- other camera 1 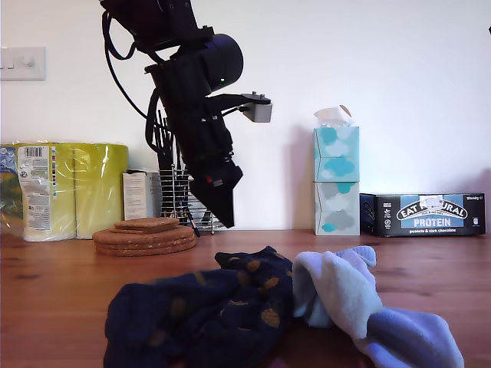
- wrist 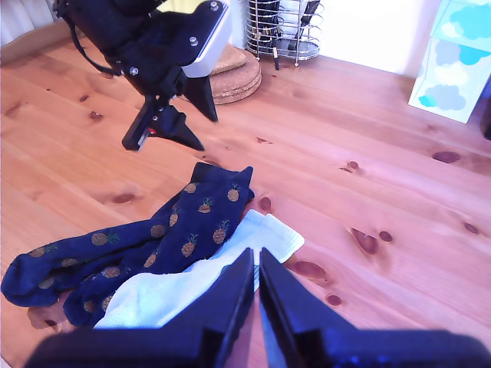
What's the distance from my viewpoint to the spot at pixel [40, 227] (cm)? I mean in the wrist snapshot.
From where the picture was taken, the spot at pixel [40, 227] is about 43.1 cm away.
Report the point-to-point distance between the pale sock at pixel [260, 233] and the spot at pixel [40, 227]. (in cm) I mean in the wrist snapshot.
The pale sock at pixel [260, 233] and the spot at pixel [40, 227] sit about 27.3 cm from each other.
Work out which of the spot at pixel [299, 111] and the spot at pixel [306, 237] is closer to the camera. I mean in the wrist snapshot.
Of the two, the spot at pixel [299, 111] and the spot at pixel [306, 237], the one nearest the camera is the spot at pixel [306, 237].
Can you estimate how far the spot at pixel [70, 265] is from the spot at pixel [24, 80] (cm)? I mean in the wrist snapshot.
A straight line from the spot at pixel [24, 80] to the spot at pixel [70, 265] would be 53.5 cm long.
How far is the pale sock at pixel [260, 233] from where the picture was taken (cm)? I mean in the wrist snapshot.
The z-distance from the camera to the pale sock at pixel [260, 233] is 39.8 cm.
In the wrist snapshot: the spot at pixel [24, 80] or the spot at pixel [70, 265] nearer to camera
Of the two, the spot at pixel [24, 80] and the spot at pixel [70, 265], the one nearest the camera is the spot at pixel [70, 265].
